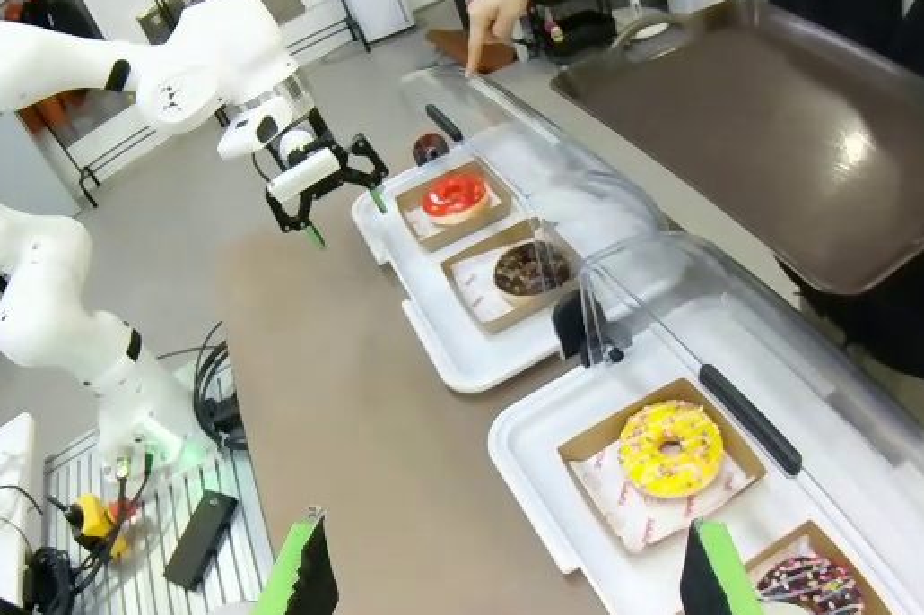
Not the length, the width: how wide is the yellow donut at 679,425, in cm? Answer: It's about 9.2 cm across.
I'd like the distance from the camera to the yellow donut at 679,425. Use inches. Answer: Depth: 22.3 in.
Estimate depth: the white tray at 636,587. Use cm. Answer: Its depth is about 51.1 cm.
